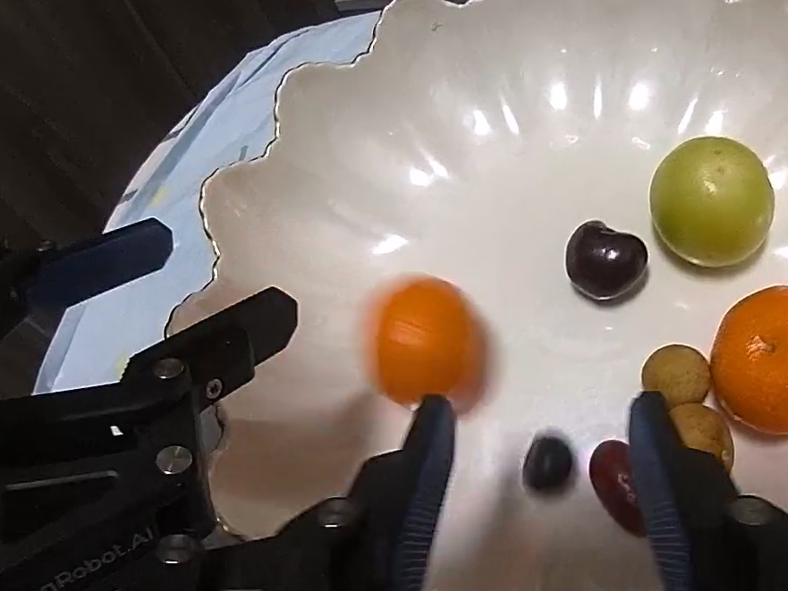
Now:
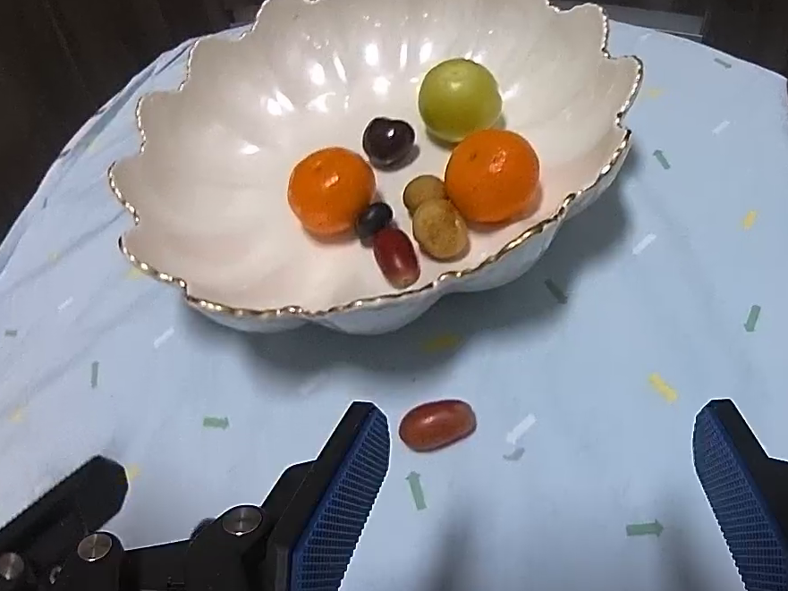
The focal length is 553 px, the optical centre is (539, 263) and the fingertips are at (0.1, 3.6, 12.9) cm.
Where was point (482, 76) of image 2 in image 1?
[755, 174]
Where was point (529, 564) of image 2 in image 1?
out of view
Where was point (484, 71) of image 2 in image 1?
[753, 160]
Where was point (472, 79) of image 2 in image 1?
[743, 180]
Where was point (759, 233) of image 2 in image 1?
out of view
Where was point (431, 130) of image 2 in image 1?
[670, 245]
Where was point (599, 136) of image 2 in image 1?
out of view
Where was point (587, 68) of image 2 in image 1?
out of view
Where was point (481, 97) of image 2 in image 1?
[753, 208]
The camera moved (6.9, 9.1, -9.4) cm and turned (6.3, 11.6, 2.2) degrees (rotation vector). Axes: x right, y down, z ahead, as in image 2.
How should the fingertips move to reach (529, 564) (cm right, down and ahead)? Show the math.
Match in image 1: out of view, so can't triangulate
Depth by eye ≈ 18.2 cm
Right of the camera ≈ -0.4 cm
Down from the camera ≈ 11.1 cm
From the fingertips = (right, down, depth) − fingertips = (-0.4, 11.1, 18.2) − (0.1, 3.6, 12.9) = (-0.5, 7.5, 5.3) cm
Is that point where the fingertips would close? no
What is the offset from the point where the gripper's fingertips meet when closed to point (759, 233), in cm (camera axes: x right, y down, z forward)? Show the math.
Match in image 1: out of view, so can't triangulate
Depth by eye ≈ 27.4 cm
Right of the camera ≈ 11.5 cm
Down from the camera ≈ -1.6 cm
From the fingertips = (right, down, depth) − fingertips = (11.5, -1.6, 27.4) − (0.1, 3.6, 12.9) = (11.4, -5.2, 14.5) cm
Is that point where the fingertips would close? no
